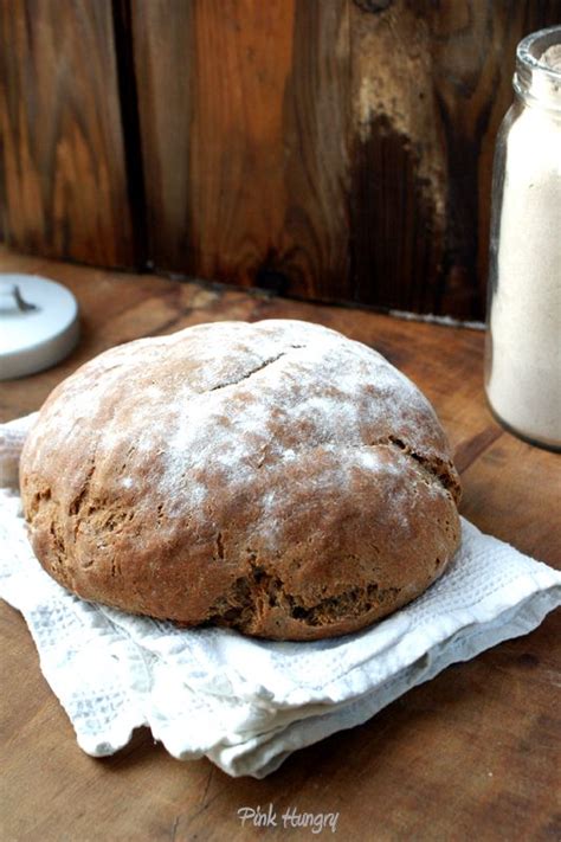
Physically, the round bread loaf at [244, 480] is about 0.215 m in length.
